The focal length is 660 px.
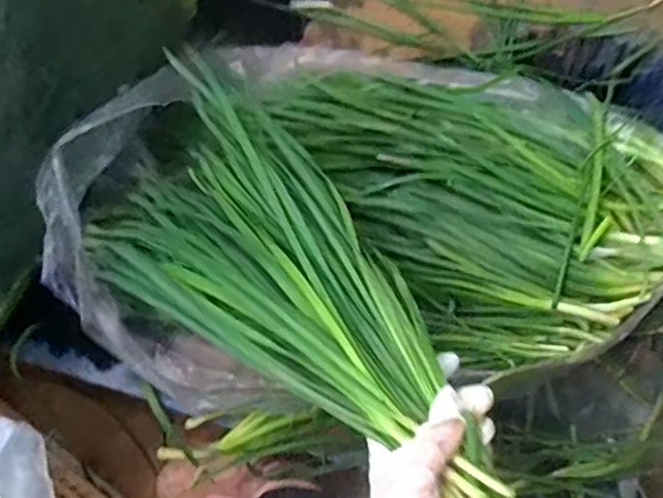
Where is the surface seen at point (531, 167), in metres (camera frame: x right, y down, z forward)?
(0.184, -0.075, 0.610)

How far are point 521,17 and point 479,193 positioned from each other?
304mm

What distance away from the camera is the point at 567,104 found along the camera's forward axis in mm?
613

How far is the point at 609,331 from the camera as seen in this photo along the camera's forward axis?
55.5cm

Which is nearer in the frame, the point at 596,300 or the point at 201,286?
the point at 201,286

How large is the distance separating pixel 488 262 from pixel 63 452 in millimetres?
525

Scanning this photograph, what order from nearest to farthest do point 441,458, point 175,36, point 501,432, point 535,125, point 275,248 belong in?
point 441,458 < point 275,248 < point 535,125 < point 501,432 < point 175,36

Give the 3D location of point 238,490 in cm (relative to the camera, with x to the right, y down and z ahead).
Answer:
(-10.2, 26.6, 72.2)

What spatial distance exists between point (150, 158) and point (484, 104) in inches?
14.28

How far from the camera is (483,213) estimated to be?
0.61m

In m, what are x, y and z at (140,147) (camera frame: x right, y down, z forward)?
(-0.204, -0.108, 0.728)

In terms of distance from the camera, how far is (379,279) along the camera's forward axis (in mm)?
444

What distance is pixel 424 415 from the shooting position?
0.40 m

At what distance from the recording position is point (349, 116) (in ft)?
2.22

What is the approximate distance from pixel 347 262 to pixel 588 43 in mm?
524

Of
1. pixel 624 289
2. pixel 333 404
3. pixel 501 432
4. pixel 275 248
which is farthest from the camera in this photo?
pixel 501 432

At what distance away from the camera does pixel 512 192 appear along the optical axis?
608 mm

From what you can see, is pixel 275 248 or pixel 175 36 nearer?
pixel 275 248

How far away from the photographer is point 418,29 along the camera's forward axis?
81.8cm

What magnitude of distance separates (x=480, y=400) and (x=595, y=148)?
0.30m

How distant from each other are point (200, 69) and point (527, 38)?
424 millimetres

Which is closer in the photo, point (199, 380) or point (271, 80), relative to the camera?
point (199, 380)

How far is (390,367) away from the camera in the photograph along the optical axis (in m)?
0.41
